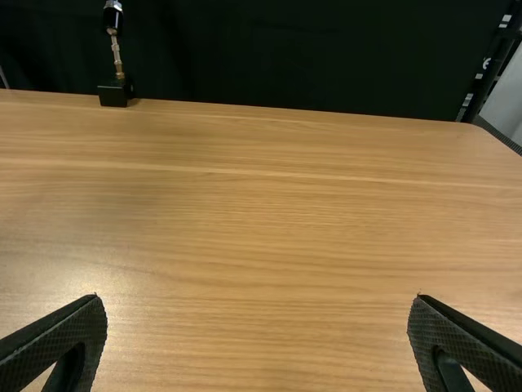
Next, the distance between pixel (x=428, y=259) and the black stand at (x=115, y=92). Answer in m. Leave out the unit. 0.531
Distance, pixel (x=466, y=301) to pixel (x=174, y=59)? Answer in m. Leave out the unit. 0.724
Determine the additional camera distance of the black stand at (x=115, y=92) over pixel (x=428, y=259). Answer in m. Leave out the unit. 0.224
